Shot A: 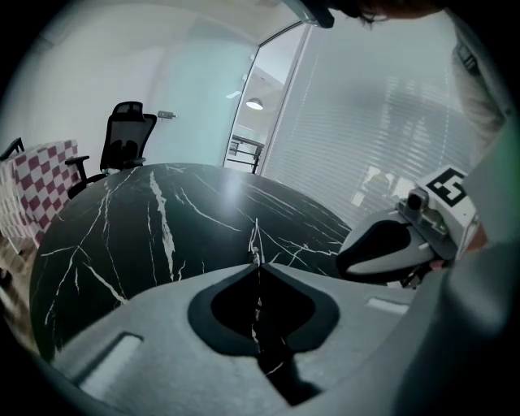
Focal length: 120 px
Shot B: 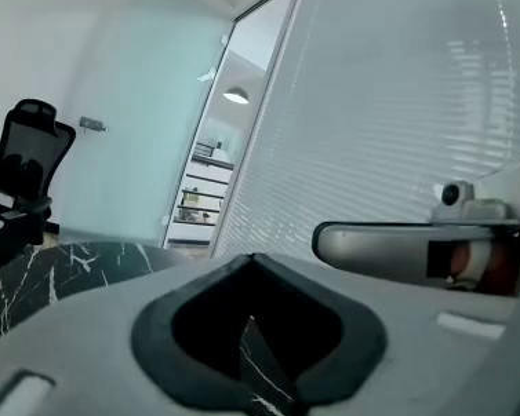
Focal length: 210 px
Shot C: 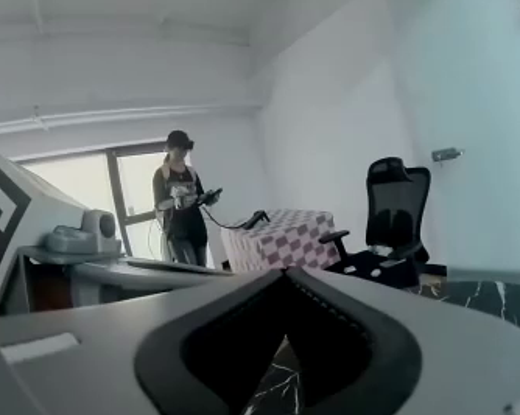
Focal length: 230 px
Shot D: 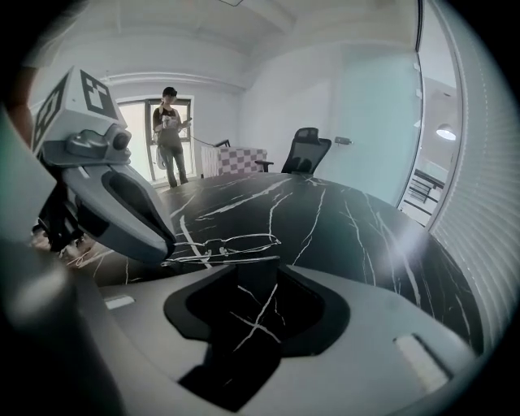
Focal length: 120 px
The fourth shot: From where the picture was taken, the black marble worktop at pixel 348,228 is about 199 mm away.
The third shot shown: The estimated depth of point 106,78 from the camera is 2181 mm.
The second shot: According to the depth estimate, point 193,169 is 2316 mm from the camera.
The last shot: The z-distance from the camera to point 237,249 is 150 mm.
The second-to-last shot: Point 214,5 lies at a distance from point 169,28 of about 667 mm.
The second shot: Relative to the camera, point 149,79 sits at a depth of 1286 mm.
